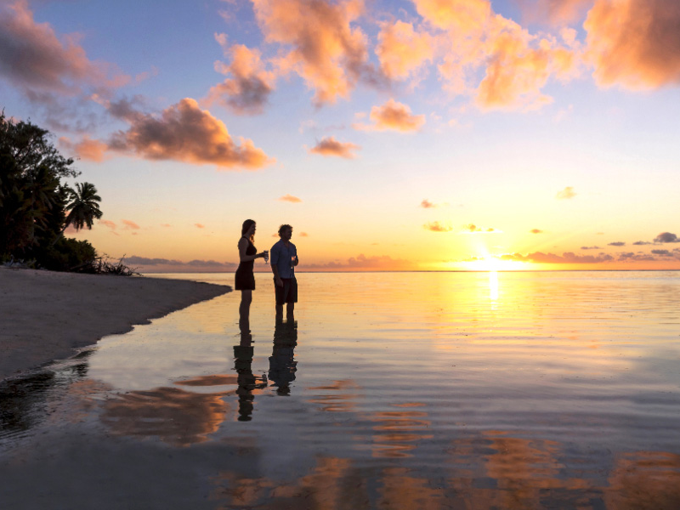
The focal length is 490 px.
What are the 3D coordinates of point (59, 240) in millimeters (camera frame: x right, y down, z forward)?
(-32005, -1679, 59044)

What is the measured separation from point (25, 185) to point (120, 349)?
51667 mm

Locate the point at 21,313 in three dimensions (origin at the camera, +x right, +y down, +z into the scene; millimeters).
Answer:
(-8033, 1484, 13141)

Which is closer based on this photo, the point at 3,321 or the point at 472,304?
the point at 3,321

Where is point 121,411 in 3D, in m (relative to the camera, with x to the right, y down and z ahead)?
(-2.35, 1.70, 5.52)

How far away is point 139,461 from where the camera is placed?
13.2ft

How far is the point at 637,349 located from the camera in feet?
31.0

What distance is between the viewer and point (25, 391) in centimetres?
651

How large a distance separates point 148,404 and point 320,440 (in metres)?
2.49

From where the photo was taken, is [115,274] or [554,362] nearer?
[554,362]

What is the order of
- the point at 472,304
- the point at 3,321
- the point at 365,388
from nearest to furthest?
the point at 365,388
the point at 3,321
the point at 472,304

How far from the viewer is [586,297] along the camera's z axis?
29167mm

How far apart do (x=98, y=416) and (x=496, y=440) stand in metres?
4.03

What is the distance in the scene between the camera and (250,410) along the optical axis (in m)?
5.48

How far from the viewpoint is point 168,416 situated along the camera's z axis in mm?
5330

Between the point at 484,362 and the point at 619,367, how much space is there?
7.04 ft

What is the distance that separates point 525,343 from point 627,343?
7.15 feet

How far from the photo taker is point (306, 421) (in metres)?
5.02

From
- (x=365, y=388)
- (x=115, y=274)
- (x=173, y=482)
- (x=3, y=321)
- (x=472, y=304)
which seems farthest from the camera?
(x=115, y=274)

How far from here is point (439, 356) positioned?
9.03 m

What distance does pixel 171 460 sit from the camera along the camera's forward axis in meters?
4.04

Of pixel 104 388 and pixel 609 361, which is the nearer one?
pixel 104 388

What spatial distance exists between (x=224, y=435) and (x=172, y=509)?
1368 mm
